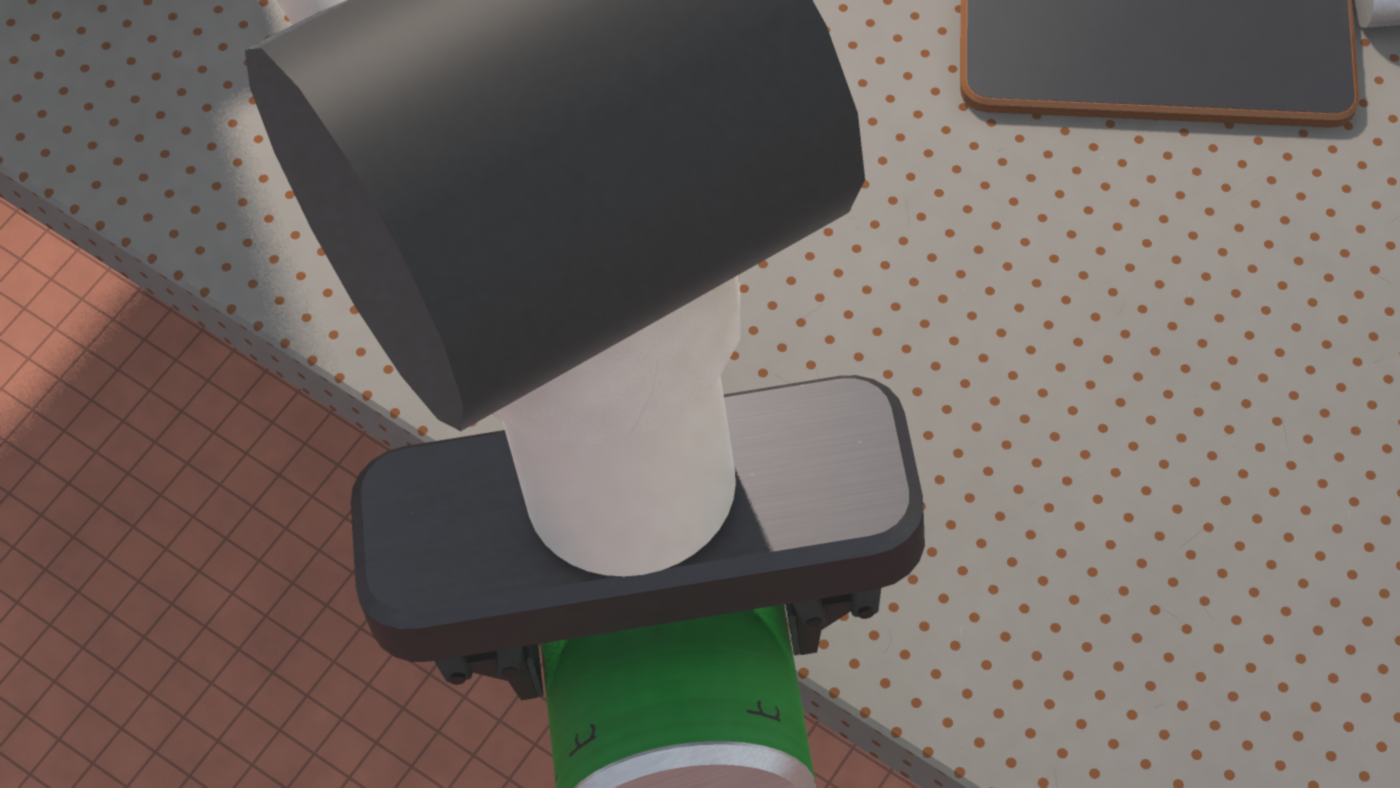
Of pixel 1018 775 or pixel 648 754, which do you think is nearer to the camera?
pixel 648 754

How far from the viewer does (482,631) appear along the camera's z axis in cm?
68.0

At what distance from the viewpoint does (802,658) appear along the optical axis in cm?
84.7

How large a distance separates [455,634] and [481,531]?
0.028 m

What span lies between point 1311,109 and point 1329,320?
8.3 cm

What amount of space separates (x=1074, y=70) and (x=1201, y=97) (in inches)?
1.86

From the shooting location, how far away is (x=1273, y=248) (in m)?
0.917

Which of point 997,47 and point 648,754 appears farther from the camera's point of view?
point 997,47

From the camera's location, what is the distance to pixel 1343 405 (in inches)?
34.99

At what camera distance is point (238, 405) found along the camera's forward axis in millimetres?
1670

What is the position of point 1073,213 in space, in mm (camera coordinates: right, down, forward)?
(135, -65, 923)

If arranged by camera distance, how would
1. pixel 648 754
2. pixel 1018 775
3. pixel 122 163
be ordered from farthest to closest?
pixel 122 163 > pixel 1018 775 > pixel 648 754

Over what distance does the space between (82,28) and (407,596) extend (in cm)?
37.4

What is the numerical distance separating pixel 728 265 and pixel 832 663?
0.310 metres

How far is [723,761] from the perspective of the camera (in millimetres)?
705

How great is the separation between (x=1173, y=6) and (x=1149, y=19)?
0.036ft

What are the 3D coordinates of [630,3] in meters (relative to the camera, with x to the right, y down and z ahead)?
(-0.014, -0.081, 0.528)

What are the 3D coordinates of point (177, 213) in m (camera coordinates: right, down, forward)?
(-0.189, -0.065, 0.923)

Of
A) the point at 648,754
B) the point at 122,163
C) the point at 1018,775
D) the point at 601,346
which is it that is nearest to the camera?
the point at 601,346

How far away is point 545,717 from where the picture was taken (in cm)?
157.5

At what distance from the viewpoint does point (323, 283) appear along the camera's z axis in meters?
0.910

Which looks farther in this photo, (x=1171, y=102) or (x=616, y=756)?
(x=1171, y=102)

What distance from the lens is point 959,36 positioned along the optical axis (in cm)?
95.7
